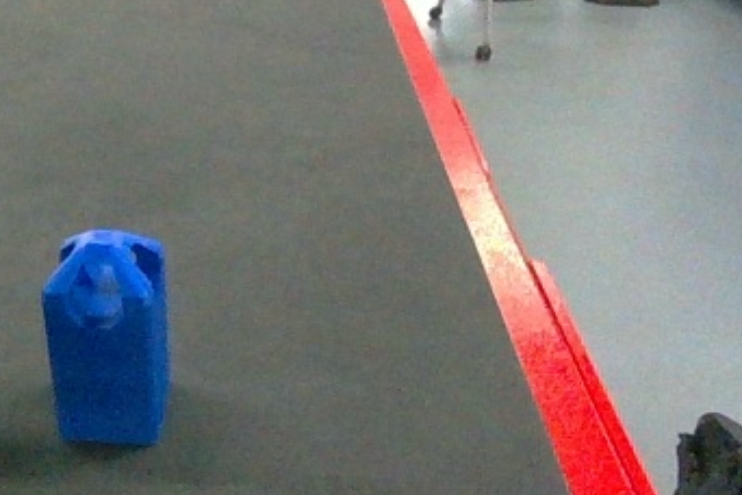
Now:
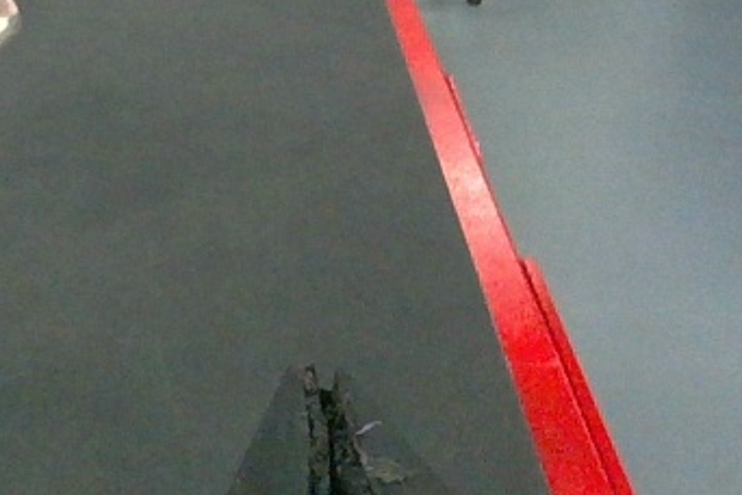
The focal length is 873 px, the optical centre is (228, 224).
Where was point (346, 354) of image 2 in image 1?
[357, 343]
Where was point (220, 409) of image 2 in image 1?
[233, 391]
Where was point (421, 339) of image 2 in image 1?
[433, 330]
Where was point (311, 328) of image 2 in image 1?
[323, 320]
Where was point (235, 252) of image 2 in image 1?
[248, 253]
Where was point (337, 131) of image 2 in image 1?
[347, 147]
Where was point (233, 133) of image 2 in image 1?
[245, 149]
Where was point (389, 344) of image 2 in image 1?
[400, 334]
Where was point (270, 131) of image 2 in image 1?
[282, 147]
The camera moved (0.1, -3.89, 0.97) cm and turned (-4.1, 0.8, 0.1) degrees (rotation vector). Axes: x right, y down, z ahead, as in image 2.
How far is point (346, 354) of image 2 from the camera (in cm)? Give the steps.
Same point in image 1: (357, 343)
Lens distortion: small
Without the rotation = (357, 343) rotated by (4.1, -0.8, -0.1) degrees = (344, 279)
Shift in y = 279 - 354 = -75 px
Pixels from centre = 279 - 224 = 55 px
Depth = (focal length · move down - pixels from centre · move ahead) / shift = (873 · (-3.89) - 55 · 0.97) / (-75) = (-3395.97 - 53.35) / (-75) = -3449.32 / (-75) = 46.0 cm
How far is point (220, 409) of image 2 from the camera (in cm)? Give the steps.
Same point in image 1: (233, 391)
Lens distortion: small
Without the rotation = (233, 391) rotated by (4.1, -0.8, -0.1) degrees = (221, 327)
Shift in y = 327 - 409 = -82 px
Pixels from centre = 327 - 224 = 103 px
Depth = (focal length · move down - pixels from centre · move ahead) / shift = (873 · (-3.89) - 103 · 0.97) / (-82) = (-3395.97 - 99.91) / (-82) = -3495.88 / (-82) = 42.6 cm
